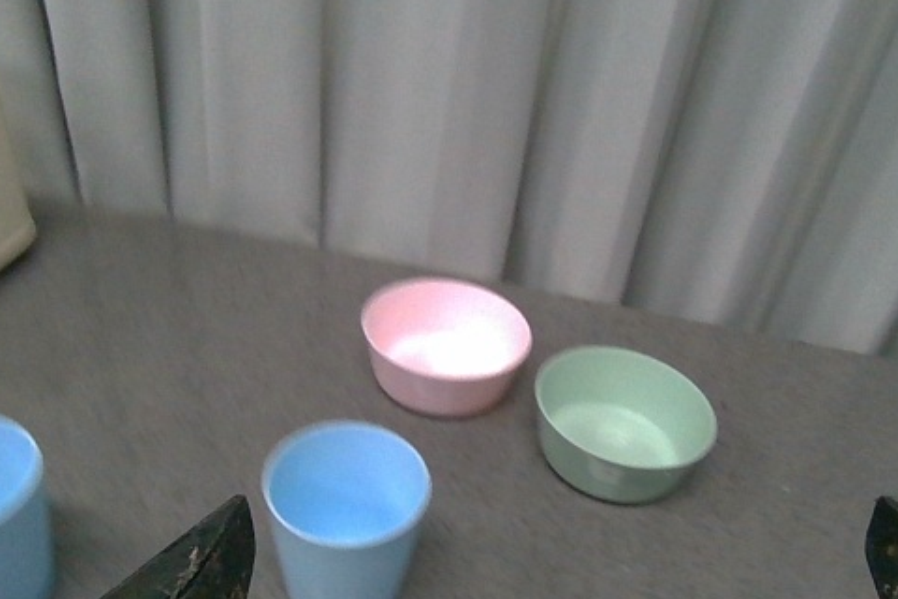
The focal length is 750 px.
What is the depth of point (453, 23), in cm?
55.9
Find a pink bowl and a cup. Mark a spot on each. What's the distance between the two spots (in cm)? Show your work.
Pink bowl: at (449, 341), depth ~ 58.8 cm
Cup: at (345, 485), depth ~ 39.7 cm
Gap across the image ~ 9.2 cm
Depth gap = 58.8 - 39.7 = 19.1 cm
Straight-line distance = sqrt(gap across the image**2 + depth gap**2) = sqrt(9.2**2 + 19.1**2) = 21.2 cm
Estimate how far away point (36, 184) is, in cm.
68.2
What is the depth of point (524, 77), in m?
0.591
